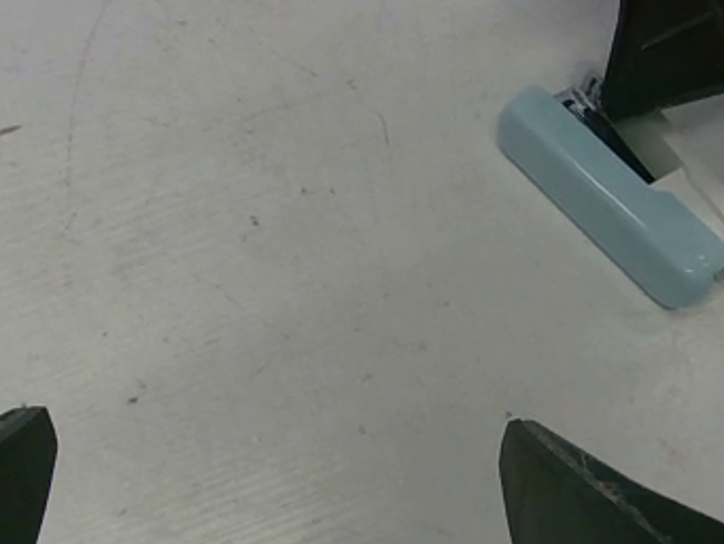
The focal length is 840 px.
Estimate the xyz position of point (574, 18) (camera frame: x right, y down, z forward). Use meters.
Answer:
(0.094, -0.112, 0.388)

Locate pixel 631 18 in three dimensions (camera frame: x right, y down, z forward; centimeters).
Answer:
(9.2, -8.6, 30.0)

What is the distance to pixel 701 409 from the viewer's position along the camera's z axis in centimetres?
31.1

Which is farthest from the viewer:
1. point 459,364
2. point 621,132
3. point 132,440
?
point 621,132

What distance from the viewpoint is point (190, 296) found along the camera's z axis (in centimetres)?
31.5

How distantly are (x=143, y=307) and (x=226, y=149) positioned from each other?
7.6 centimetres

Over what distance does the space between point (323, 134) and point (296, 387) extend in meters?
0.110

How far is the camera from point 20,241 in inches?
12.57

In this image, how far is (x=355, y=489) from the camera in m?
0.288

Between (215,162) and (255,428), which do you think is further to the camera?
(215,162)

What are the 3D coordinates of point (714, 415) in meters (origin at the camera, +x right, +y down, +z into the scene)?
(0.128, 0.053, 0.310)

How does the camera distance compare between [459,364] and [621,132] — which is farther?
[621,132]

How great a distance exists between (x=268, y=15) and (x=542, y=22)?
121 millimetres

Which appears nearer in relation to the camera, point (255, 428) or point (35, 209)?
point (255, 428)

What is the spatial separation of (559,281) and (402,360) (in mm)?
70

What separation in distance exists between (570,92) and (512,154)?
32mm

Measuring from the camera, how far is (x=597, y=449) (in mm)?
301

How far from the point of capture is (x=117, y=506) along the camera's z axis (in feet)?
0.913

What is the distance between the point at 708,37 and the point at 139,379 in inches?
8.82

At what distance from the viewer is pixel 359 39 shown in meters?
0.374

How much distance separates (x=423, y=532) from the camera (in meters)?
0.283

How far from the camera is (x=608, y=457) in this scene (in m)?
0.300

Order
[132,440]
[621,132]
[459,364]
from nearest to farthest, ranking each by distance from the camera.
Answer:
[132,440] → [459,364] → [621,132]
